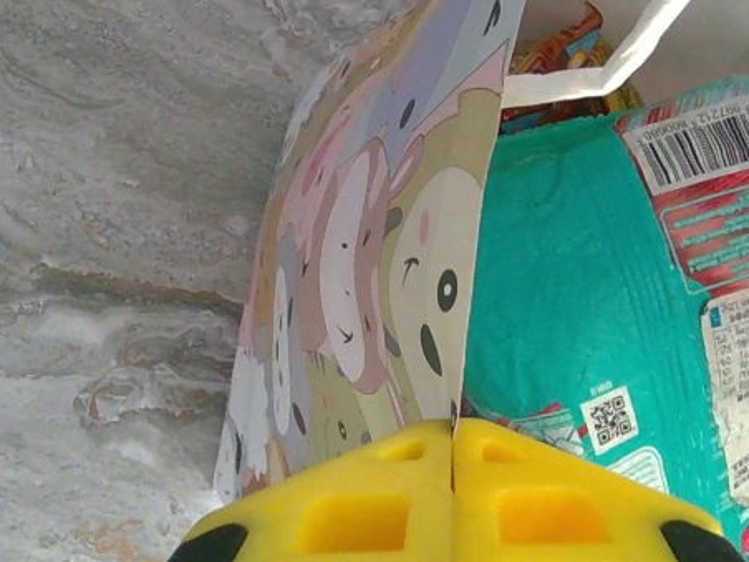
### Please check if the fingers are aligned to the paper bag near (355, 317) within 0.4 inches.
No.

### The teal packet sits on which side of the fingers, left or right?
right

### Along the gripper's pointing direction, would the teal packet lie beyond a 4 inches advance?
No.

### what is distance of the paper bag near (355, 317) to the camera
Use inches.
5.6

